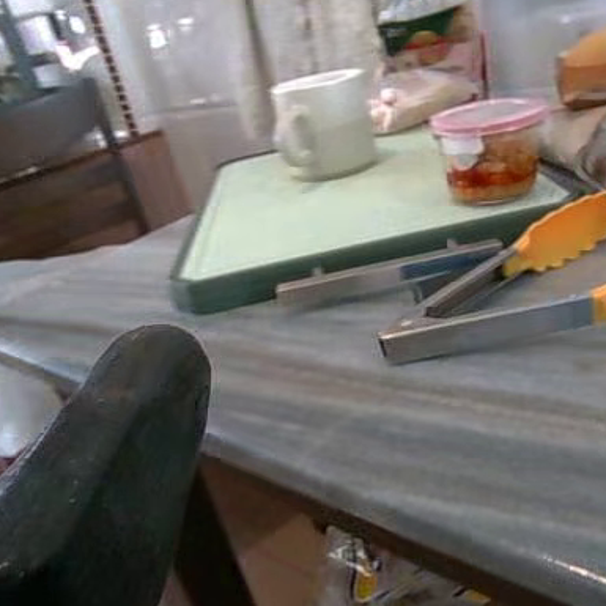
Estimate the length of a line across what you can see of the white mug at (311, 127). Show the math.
True span ≈ 8.8 cm
Opposite edges: (274, 132), (371, 120)
Span in pixels = √((371 - 274)² + (132 - 120)²) = 98 px
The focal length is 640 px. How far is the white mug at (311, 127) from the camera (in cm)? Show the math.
Distance from the camera = focal length · true span / span in pixels = 640 · 8.8 / 98 = 57.5 cm
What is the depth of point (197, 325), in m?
0.40
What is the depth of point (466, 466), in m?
0.24
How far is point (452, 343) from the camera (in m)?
0.31
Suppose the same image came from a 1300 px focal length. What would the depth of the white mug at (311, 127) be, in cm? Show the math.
Distance from the camera = focal length · true span / span in pixels = 1300 · 8.8 / 98 = 116.7 cm
